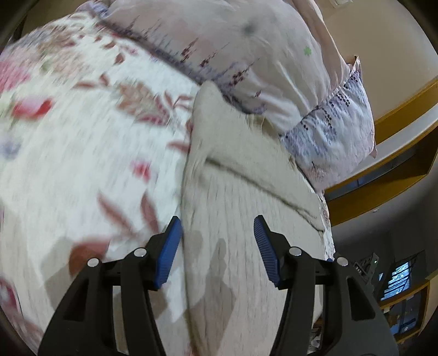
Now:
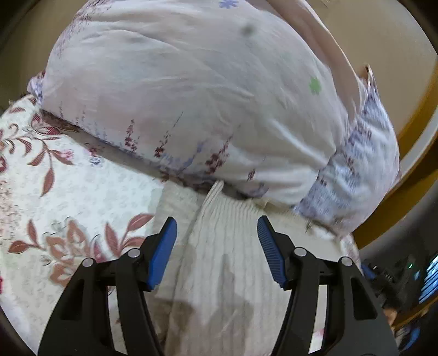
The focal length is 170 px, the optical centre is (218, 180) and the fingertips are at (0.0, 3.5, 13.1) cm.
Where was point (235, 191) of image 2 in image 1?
[241, 108]
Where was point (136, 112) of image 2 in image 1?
[201, 34]
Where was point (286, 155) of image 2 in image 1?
[282, 88]
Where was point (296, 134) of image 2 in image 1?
[291, 76]
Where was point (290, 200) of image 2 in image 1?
[280, 125]
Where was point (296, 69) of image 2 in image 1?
[297, 38]
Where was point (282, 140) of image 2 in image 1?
[282, 76]
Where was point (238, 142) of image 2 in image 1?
[255, 69]
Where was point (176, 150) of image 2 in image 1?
[216, 64]
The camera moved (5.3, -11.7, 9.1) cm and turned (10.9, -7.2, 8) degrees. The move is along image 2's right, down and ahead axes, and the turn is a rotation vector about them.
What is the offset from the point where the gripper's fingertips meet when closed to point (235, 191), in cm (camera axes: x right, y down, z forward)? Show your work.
Same point in image 1: (241, 108)
Lens distortion: too large to triangulate
Estimated depth ≈ 26.9 cm
Right of the camera = (x - centre x) · depth / focal length = (235 - 218) · 26.9 / 170 = 2.7 cm
Down from the camera = (y - centre y) · depth / focal length = (191 - 180) · 26.9 / 170 = 1.7 cm
From the fingertips = (right, down, depth) - fingertips = (2.7, 1.7, 26.9) - (0.0, 3.5, 13.1) = (2.7, -1.8, 13.8) cm
If I closed now, would that point be between the fingertips? no
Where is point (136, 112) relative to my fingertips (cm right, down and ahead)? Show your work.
Same point in image 1: (201, 34)
Lens distortion: large, but it has little effect on this depth
Without the rotation = (201, 34) rotated by (-10.9, 7.2, -8) degrees = (208, 86)
Disparity in x = 208 - 136 = 72 px
Pixels from centre = 208 - 218 = -10 px
Depth = (focal length · move right - pixels from centre · move ahead) / disparity = (170 · 5.3 - (-10) · 9.1) / 72 = (901 - (-91)) / 72 = 992 / 72 = 13.8 cm
Right of the camera ≈ -7.7 cm
Down from the camera ≈ -6.3 cm
From the fingertips = (right, down, depth) - fingertips = (-7.7, -6.3, 13.8) - (0.0, 3.5, 13.1) = (-7.7, -9.8, 0.7) cm
If I closed now, would that point be between the fingertips? no
